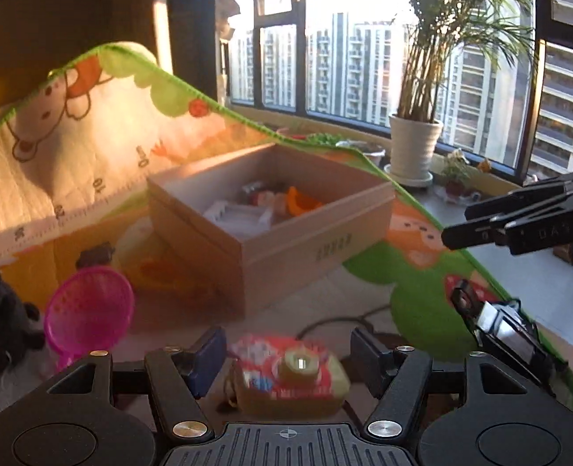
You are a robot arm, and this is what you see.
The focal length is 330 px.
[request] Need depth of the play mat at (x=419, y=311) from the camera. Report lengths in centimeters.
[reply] 26.1 centimeters.
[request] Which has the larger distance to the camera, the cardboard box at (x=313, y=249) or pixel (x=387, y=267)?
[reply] Pixel (x=387, y=267).
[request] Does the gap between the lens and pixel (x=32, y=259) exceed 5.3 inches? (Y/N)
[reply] Y.
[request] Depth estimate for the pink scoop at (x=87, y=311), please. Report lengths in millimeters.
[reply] 226 millimeters.
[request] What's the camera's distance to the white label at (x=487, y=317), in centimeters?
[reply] 20.3 centimeters.
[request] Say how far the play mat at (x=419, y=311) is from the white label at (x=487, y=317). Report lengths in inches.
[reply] 2.7 inches.
